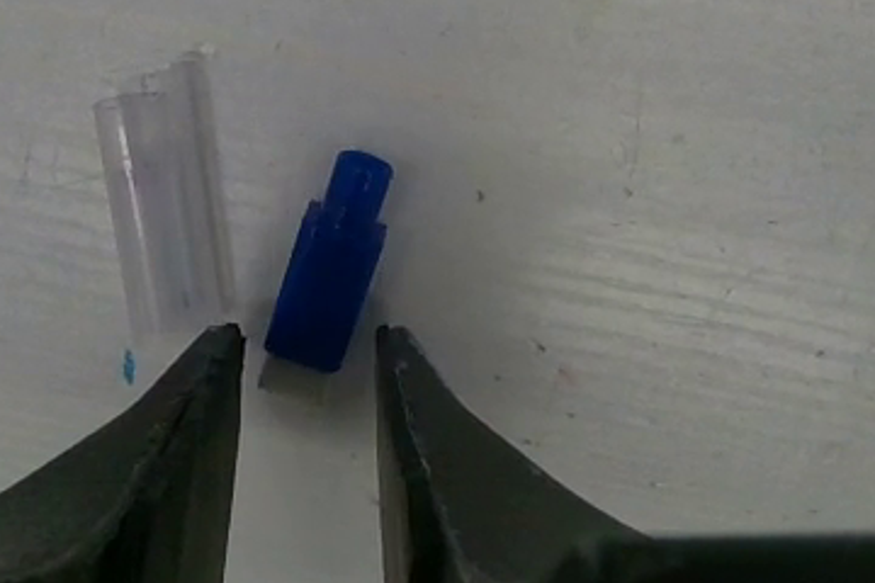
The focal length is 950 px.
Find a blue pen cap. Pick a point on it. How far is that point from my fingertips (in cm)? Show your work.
Where the fingertips would meet: pixel (313, 344), depth ≈ 14.8 cm
Blue pen cap: pixel (329, 265), depth ≈ 14.7 cm
Ahead = object depth − fingertip depth = 14.7 − 14.8 = -0.1 cm
Right of the fingertips ≈ 0.3 cm
Down from the fingertips ≈ -1.2 cm
Total distance = √(ahead² + right² + down²) = √((-0.1)² + 0.3² + (-1.2)²) = 1.2 cm
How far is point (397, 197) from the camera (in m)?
0.15
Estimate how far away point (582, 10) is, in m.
0.14
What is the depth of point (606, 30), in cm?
14.1
